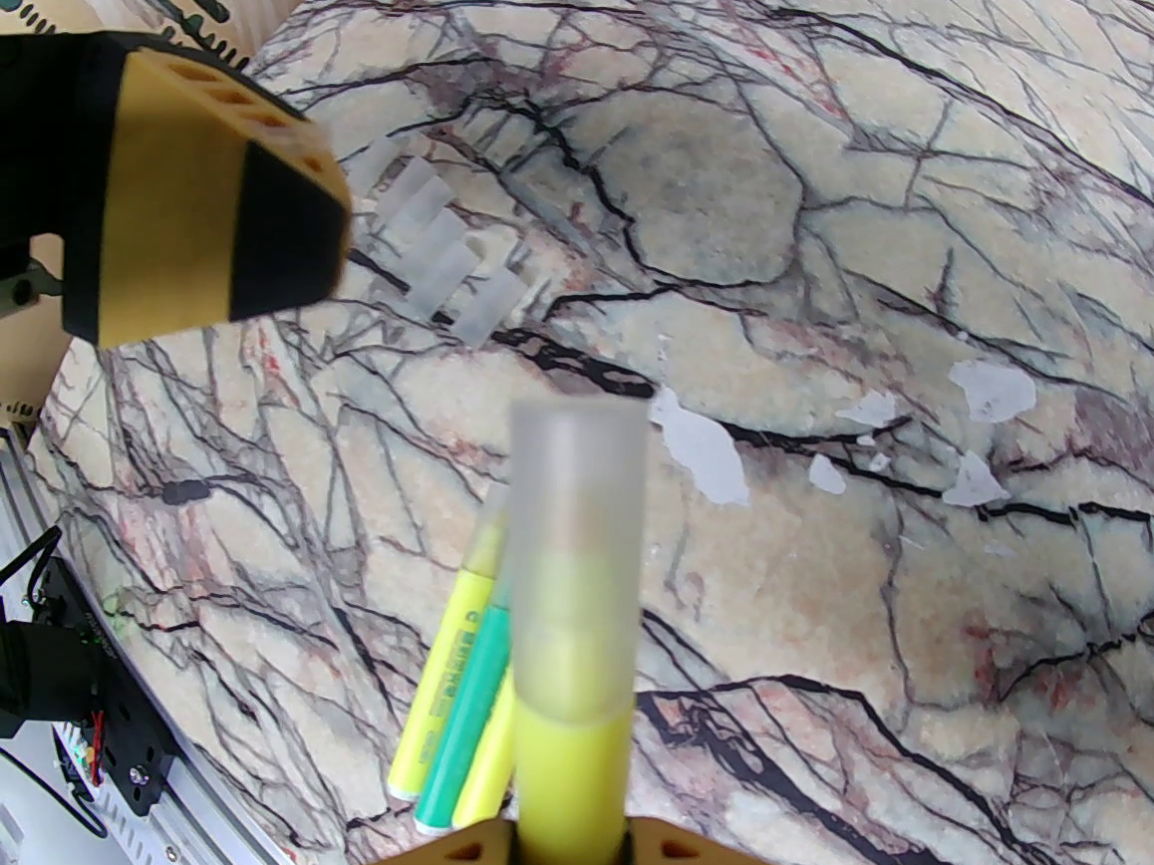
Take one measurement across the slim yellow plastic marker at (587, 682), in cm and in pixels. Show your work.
Real span ≈ 1.3 cm
Opposite edges: (514, 681), (633, 684)
Span in pixels = √((633 - 514)² + (684 - 681)²) = 119 px
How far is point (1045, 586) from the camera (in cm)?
18.6
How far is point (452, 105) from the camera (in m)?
0.331
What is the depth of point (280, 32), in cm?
44.3
